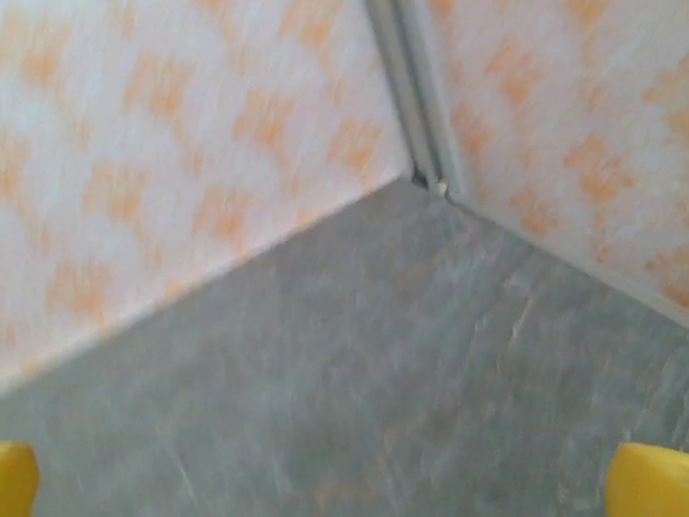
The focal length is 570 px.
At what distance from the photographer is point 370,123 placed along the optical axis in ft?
1.787

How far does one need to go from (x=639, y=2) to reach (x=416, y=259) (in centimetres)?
21.3

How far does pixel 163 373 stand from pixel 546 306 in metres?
0.270

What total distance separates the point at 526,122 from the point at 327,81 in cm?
18.4

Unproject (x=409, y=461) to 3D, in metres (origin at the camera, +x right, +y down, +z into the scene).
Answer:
(0.033, 0.104, 0.290)

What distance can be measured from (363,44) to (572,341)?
32.7cm

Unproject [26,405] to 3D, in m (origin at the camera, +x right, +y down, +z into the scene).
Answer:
(-0.251, 0.116, 0.433)

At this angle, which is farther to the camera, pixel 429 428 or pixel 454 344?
pixel 454 344

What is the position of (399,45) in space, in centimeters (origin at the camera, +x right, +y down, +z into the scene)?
(4.7, -18.5, 49.2)

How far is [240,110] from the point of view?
488mm

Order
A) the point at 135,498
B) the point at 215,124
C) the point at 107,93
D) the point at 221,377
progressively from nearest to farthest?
the point at 135,498 < the point at 221,377 < the point at 107,93 < the point at 215,124

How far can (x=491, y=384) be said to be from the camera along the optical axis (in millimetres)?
313

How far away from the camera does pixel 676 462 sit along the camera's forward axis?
84 mm

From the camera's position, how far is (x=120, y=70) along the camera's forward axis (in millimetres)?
436

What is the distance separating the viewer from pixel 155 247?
500 mm

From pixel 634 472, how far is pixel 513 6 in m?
0.356

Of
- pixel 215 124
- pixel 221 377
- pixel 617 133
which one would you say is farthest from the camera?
pixel 215 124

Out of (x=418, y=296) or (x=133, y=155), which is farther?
(x=133, y=155)

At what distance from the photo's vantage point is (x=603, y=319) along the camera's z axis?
0.326m

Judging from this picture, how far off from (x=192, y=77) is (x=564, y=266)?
323 mm

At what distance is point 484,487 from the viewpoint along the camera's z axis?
266mm

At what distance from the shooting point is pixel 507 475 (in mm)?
268

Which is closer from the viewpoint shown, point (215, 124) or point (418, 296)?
point (418, 296)
